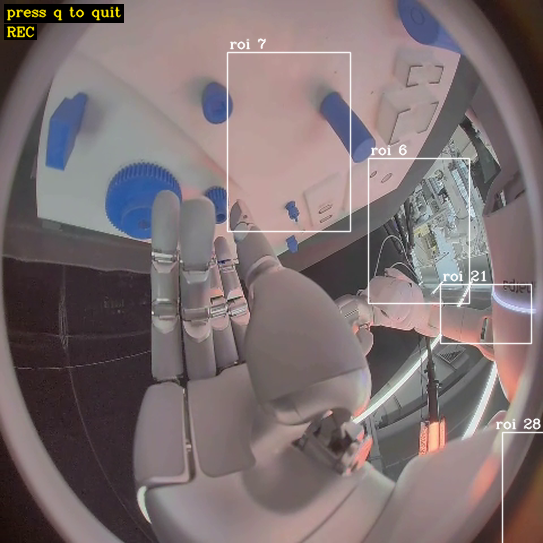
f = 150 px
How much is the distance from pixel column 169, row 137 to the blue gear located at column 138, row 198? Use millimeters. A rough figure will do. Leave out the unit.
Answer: 37
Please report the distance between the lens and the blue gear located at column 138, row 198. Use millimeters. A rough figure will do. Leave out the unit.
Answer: 74
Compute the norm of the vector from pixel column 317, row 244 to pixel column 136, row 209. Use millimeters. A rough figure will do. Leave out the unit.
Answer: 433
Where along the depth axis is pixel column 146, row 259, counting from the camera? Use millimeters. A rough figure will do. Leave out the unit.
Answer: 174
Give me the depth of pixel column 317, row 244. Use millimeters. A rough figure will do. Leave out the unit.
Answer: 437
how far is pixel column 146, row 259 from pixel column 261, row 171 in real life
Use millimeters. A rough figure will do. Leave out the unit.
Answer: 183
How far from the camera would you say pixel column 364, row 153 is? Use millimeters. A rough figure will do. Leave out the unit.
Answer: 67
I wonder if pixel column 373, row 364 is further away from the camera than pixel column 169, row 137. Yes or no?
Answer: yes
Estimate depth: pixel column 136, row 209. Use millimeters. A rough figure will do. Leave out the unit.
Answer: 75
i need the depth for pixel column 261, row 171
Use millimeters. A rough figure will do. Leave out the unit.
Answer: 120
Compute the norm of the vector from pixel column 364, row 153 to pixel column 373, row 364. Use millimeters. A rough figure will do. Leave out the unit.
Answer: 1394
